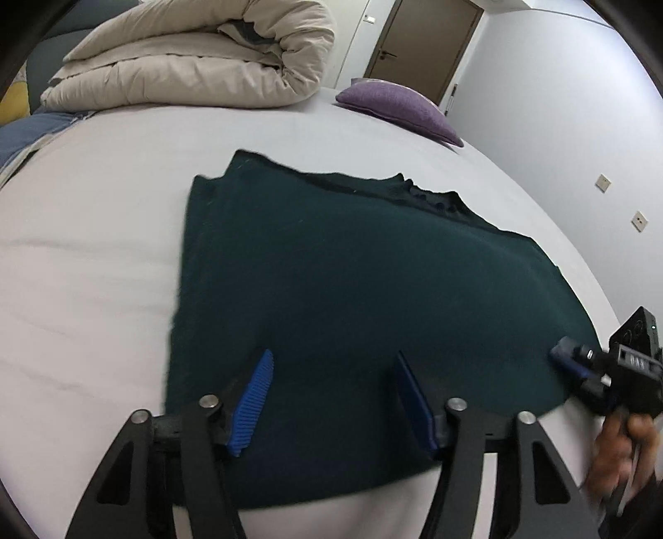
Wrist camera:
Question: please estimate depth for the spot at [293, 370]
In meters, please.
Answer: Depth: 0.110 meters.

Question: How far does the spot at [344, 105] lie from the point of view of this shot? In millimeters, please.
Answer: It's about 618 millimeters away.

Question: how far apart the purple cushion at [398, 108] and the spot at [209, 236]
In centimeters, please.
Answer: 71.3 centimeters

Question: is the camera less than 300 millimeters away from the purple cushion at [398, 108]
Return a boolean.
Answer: False

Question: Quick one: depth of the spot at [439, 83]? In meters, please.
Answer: 1.678 meters, roughly.

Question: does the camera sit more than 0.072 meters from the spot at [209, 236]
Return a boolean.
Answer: True

